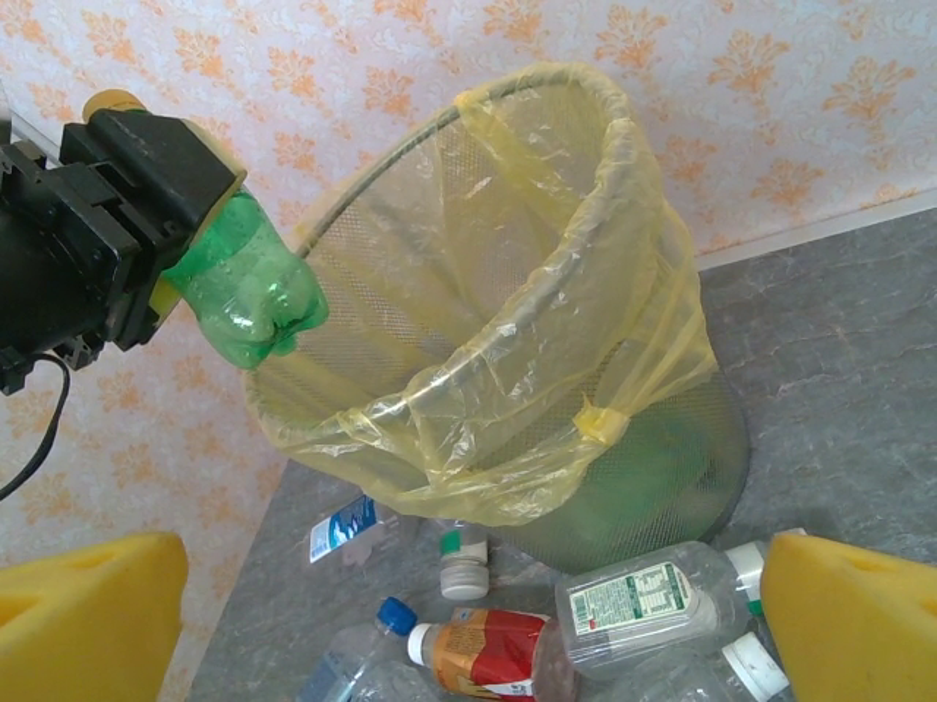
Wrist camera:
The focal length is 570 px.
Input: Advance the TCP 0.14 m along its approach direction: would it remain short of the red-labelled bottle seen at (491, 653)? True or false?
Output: true
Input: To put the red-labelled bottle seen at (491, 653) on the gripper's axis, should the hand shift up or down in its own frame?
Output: down
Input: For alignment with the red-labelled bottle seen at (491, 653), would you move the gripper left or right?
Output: right
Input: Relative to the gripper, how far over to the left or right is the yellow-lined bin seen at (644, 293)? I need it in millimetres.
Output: right by 74 mm
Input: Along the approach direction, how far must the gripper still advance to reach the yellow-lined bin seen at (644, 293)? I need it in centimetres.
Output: roughly 16.6 cm
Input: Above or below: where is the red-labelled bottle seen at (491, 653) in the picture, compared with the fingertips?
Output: below
